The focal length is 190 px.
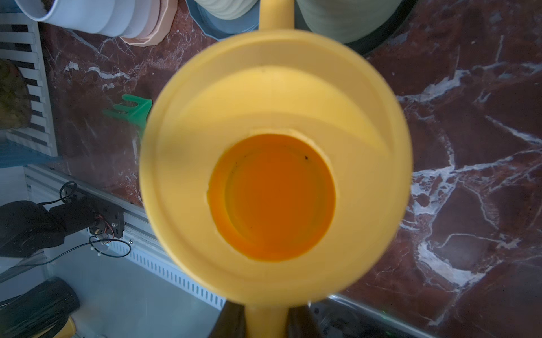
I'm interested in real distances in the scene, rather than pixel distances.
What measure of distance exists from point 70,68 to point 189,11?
1.088 ft

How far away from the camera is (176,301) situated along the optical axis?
1.335 ft

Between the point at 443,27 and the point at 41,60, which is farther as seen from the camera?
the point at 41,60

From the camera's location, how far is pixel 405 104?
7.92 inches

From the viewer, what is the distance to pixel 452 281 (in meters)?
0.218

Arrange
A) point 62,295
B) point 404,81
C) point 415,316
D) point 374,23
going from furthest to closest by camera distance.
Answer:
1. point 62,295
2. point 415,316
3. point 404,81
4. point 374,23

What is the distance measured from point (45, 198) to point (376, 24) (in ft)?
2.736

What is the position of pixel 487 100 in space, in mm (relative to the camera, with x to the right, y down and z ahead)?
(209, -61, 179)

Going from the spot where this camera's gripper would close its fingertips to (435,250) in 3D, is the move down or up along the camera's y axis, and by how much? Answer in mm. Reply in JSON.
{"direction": "down", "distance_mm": 35}

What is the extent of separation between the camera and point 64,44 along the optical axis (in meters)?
0.379

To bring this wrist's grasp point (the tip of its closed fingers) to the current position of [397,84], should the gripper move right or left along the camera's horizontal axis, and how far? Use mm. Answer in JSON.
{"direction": "right", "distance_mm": 139}

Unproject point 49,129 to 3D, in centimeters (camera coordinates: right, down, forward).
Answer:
(-48.7, -8.6, 43.2)

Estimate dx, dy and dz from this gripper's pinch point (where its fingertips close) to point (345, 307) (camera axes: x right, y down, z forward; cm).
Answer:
(11.3, 13.0, 17.3)

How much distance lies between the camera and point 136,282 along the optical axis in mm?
450

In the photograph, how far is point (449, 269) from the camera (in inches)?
8.52

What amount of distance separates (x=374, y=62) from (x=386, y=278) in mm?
243

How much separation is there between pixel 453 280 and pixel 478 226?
0.066 m

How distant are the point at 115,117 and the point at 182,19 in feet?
0.688

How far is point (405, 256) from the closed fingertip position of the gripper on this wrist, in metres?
0.222

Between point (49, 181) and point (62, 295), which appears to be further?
point (62, 295)

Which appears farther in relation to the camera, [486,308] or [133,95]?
[133,95]

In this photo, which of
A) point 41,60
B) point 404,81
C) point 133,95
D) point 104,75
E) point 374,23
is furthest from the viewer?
point 41,60

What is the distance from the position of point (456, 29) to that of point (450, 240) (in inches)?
7.84

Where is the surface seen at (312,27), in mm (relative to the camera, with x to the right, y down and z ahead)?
(49, -135, 193)

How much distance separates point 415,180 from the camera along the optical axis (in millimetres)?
212

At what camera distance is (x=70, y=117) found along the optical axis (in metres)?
0.422

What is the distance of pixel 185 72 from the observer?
0.065 metres
